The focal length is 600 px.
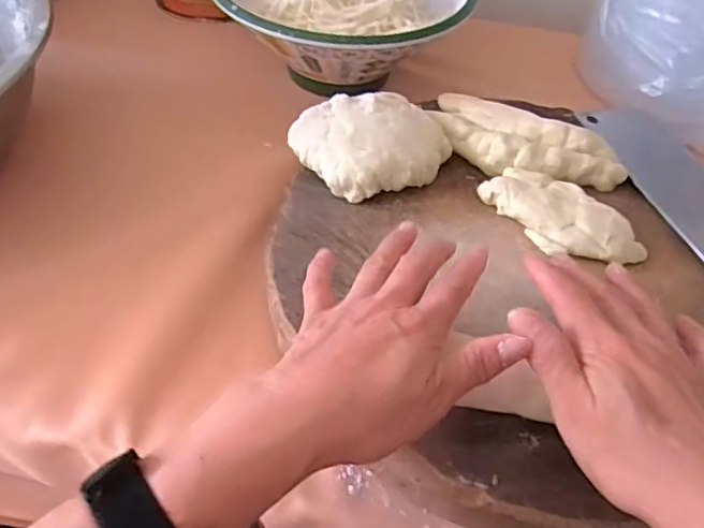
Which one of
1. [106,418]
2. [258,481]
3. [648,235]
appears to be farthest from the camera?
[648,235]

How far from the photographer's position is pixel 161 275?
1.378ft

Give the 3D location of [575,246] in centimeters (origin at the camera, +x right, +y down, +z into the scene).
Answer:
(14.8, -1.2, 40.2)

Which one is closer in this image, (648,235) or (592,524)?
(592,524)

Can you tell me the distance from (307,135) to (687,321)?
27.2 centimetres

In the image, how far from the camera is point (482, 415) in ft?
1.061

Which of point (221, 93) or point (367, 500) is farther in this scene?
point (221, 93)

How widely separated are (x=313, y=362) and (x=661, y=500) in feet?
0.489

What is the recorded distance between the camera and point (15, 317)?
39.1 cm

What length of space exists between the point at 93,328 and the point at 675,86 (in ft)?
1.665

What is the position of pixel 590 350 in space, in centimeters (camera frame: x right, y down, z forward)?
(10.9, 4.0, 27.7)

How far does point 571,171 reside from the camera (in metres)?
0.447

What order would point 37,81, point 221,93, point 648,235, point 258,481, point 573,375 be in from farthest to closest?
point 221,93 > point 37,81 > point 648,235 > point 573,375 > point 258,481

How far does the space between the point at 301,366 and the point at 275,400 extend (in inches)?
0.84

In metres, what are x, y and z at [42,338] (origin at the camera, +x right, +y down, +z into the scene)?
(-0.196, 0.047, 0.383)

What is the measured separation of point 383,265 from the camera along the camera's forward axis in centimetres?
32.8

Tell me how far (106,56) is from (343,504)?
1.573 feet

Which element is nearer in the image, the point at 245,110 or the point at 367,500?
the point at 367,500

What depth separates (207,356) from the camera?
1.258ft

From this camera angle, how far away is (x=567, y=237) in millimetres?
403

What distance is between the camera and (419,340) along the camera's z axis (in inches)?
10.93

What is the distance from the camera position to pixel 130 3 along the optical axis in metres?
0.672

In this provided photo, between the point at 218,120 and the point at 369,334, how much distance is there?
339mm
